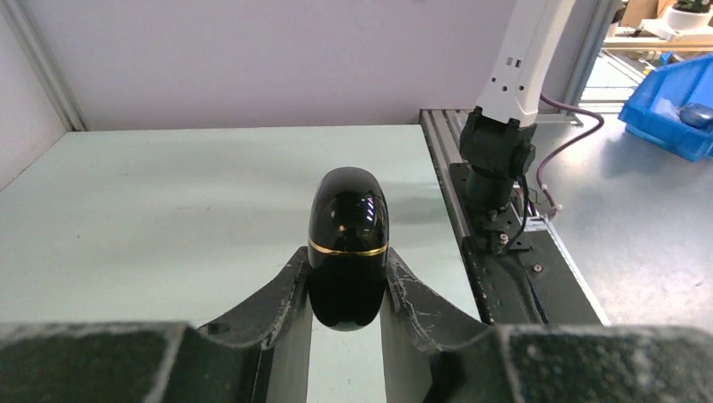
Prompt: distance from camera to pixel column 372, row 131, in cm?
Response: roughly 75.7 cm

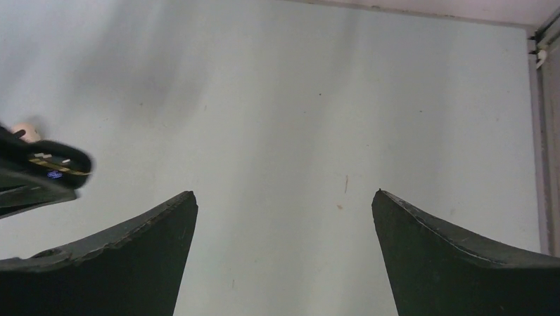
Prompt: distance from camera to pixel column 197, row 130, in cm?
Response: roughly 45.8 cm

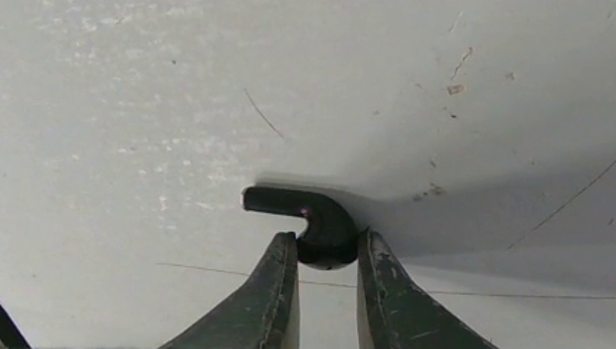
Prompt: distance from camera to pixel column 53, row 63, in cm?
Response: roughly 15.7 cm

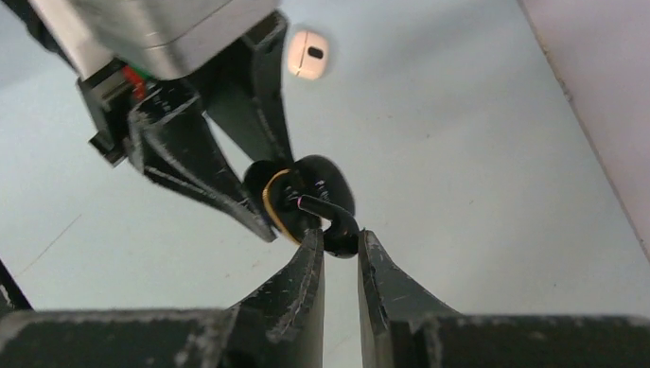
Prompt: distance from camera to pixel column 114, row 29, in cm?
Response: roughly 9.7 cm

